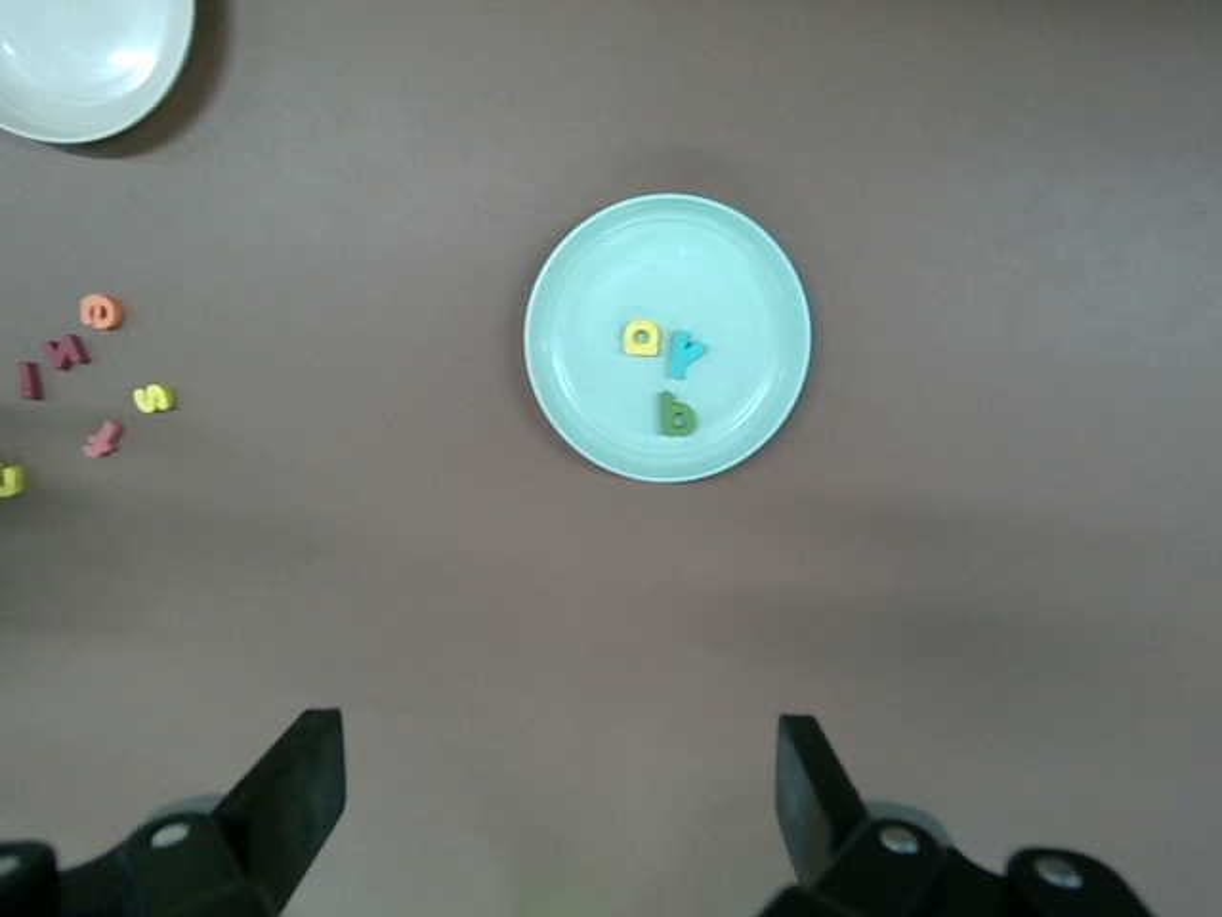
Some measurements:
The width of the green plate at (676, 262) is twenty centimetres.
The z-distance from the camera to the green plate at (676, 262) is fifty-two centimetres.
